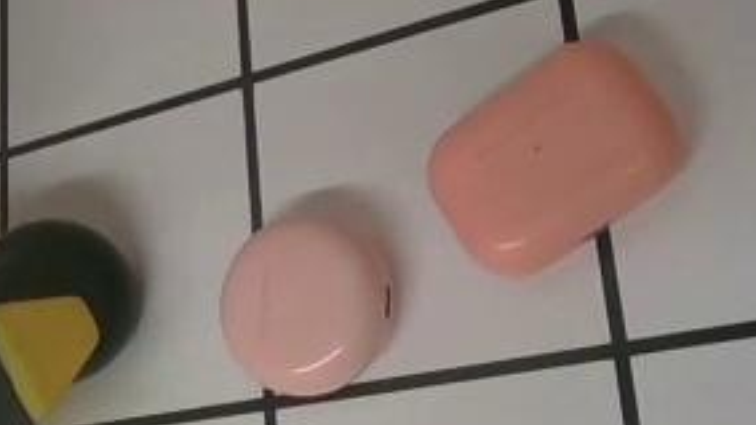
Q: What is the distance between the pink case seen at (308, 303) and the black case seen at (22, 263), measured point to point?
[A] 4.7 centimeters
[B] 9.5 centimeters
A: [B]
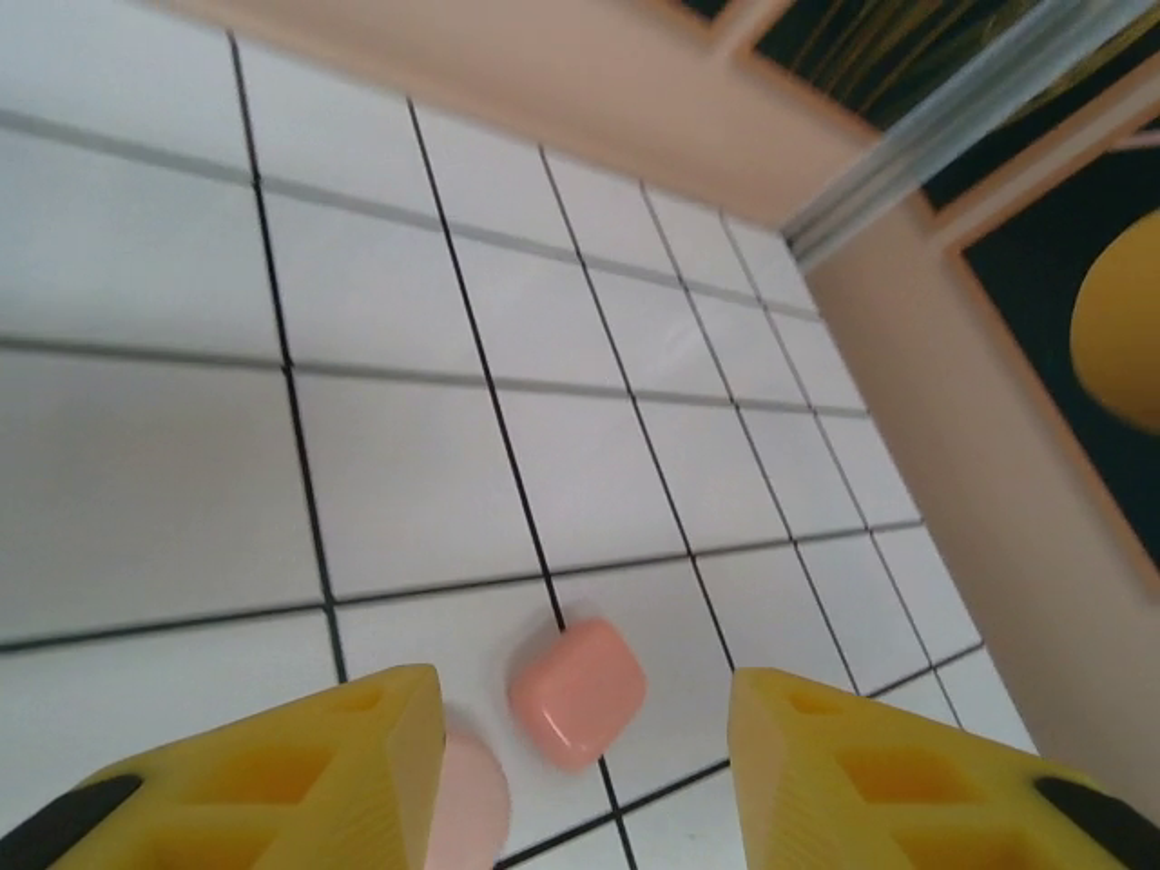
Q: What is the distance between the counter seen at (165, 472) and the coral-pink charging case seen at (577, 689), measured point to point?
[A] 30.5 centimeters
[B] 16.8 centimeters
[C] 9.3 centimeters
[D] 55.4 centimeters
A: [B]
